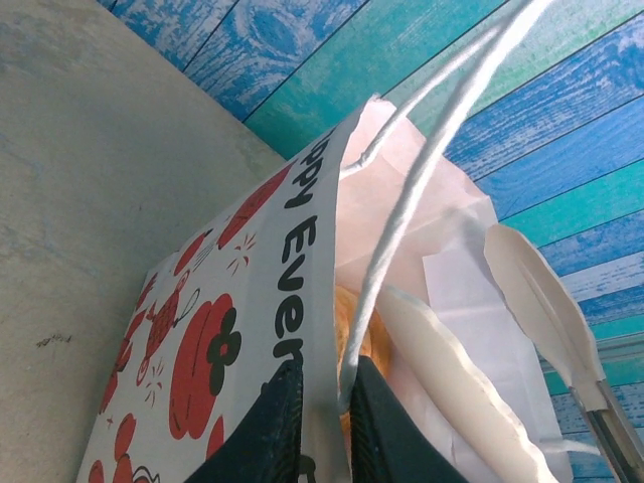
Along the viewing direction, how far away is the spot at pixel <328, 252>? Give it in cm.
11.6 cm.
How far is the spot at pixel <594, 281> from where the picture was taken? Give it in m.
0.697 m.
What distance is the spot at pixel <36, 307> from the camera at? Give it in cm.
27.7 cm.
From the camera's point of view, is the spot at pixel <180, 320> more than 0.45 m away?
No.
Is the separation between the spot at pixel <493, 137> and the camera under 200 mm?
No.
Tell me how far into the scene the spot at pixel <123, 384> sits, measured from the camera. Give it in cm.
22.7 cm.
